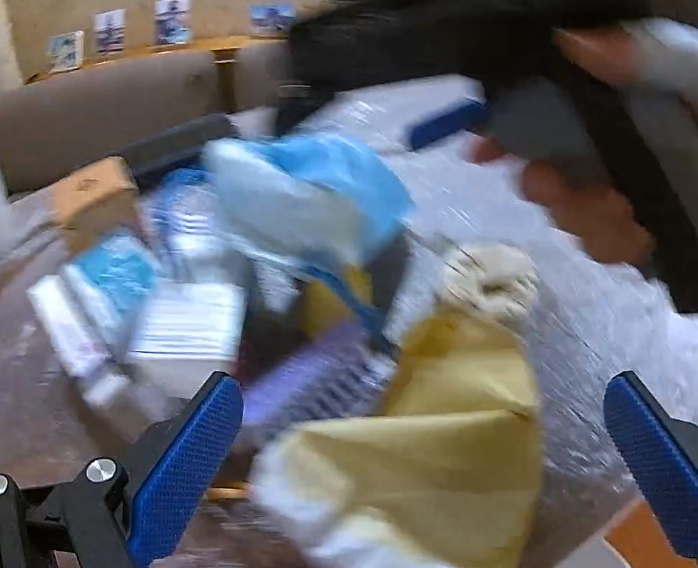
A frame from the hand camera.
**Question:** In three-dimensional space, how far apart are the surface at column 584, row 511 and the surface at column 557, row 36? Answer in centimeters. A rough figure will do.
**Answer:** Around 19 centimeters, point to point.

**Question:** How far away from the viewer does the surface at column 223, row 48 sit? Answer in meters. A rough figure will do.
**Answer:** Close to 1.11 meters.

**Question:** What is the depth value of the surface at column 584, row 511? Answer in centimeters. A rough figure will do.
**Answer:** The surface at column 584, row 511 sits about 15 centimeters away.

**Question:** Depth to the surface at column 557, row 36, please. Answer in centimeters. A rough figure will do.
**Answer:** It's roughly 11 centimeters from the lens.

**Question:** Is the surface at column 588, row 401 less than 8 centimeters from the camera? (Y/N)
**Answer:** N

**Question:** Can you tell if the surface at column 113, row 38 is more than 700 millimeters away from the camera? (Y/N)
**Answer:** Y

